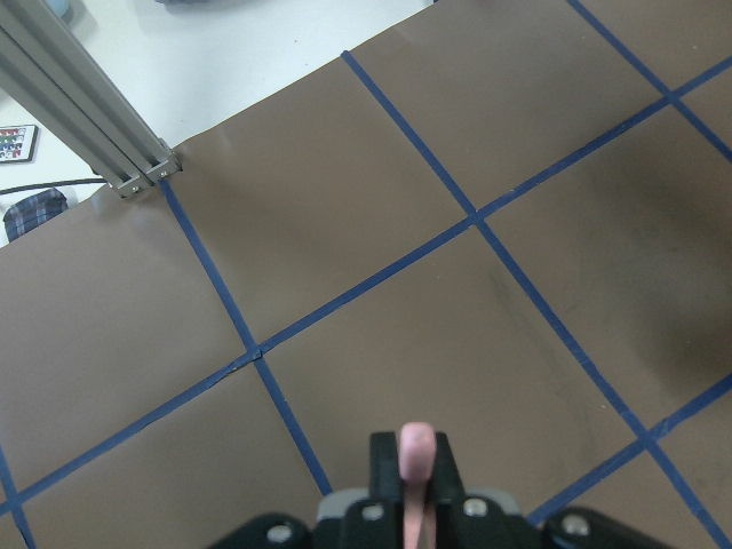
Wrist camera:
The real-world distance between the spot at [207, 21] and the spot at [154, 46] is approximately 3.0 in.
From the viewpoint of this photo, the spot at [154, 46] is 27.6 in away.
Measured point to point, the spot at [233, 499] and the spot at [442, 279] are 10.2 in apart.
The z-distance from the camera to the spot at [207, 21] is 27.8 in.
